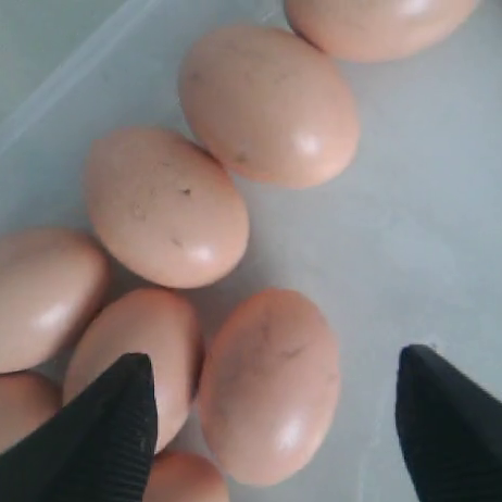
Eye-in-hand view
[request] tcp to the brown egg at x=267, y=102 along the approach axis, how far
Give it in centimeters.
[reply] 5.3 centimeters
[request] Up or down, going by the wrist camera, to point the end effector at the brown egg at x=267, y=102?
[reply] Up
[request] The gripper needs to line up with the brown egg at x=267, y=102; what side-to-side move does that take? Give it in centimeters.
[reply] Left by 0.1 centimeters
